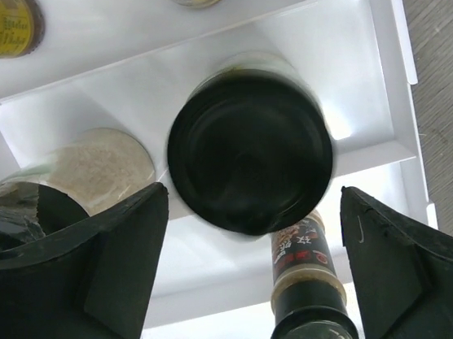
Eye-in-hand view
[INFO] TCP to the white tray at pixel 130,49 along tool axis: 0.107 m
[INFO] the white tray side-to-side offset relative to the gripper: left: 0.079 m
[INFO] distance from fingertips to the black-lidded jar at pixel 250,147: 0.034 m
